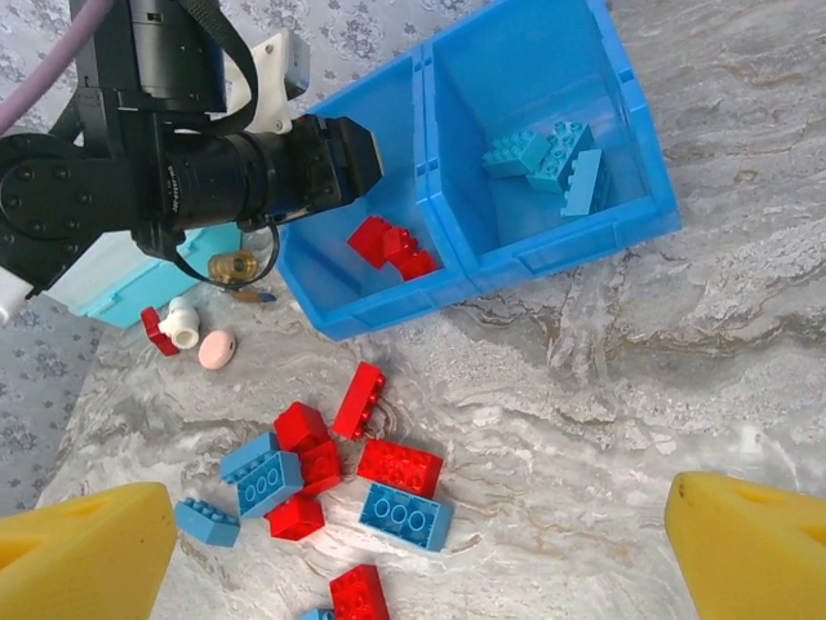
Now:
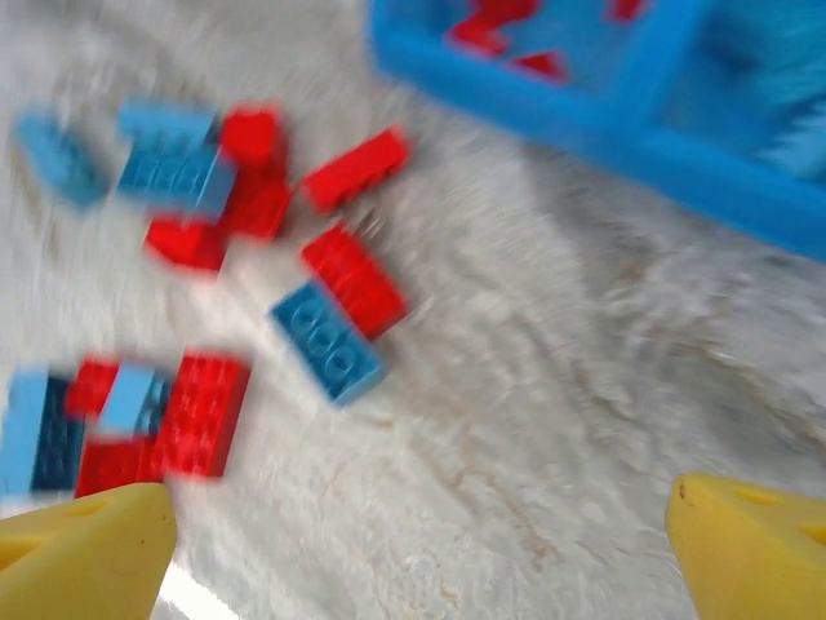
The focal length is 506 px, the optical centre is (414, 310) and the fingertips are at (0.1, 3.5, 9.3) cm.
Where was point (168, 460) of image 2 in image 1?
out of view
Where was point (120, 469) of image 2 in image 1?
out of view
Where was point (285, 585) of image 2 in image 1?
out of view
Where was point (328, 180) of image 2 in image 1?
[345, 419]
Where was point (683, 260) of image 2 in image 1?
[575, 300]
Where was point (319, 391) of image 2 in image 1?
[419, 549]
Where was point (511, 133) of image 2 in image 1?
[431, 312]
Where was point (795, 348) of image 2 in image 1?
[676, 296]
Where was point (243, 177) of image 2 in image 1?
[302, 452]
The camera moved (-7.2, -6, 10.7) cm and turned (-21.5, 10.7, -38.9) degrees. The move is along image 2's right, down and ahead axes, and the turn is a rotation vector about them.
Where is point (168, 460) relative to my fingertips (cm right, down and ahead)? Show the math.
In image 1: out of view, so can't triangulate
Depth by eye ≈ 25.1 cm
Right of the camera ≈ -12.4 cm
Down from the camera ≈ 7.5 cm
Offset = (right, down, depth) − fingertips = (-12.4, 7.5, 25.1) − (0.1, 3.5, 9.3) = (-12.5, 4.0, 15.8) cm
Between the fingers? no
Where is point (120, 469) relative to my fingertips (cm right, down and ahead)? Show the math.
In image 1: out of view, so can't triangulate
Depth by eye ≈ 25.0 cm
Right of the camera ≈ -14.7 cm
Down from the camera ≈ 8.0 cm
Offset = (right, down, depth) − fingertips = (-14.7, 8.0, 25.0) − (0.1, 3.5, 9.3) = (-14.8, 4.5, 15.7) cm
Between the fingers? no
